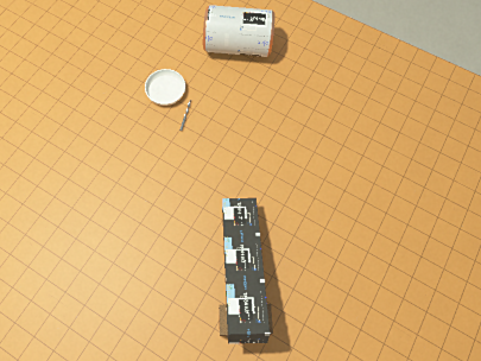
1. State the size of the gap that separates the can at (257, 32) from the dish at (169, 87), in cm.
5.7
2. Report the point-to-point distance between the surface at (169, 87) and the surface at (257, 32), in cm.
16.4
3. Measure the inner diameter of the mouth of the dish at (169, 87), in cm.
6.2
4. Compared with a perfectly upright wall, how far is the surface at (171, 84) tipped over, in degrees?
89
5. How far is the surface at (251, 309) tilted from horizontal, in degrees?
16
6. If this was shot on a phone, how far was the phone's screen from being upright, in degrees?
70
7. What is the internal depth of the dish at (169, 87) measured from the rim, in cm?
1.1
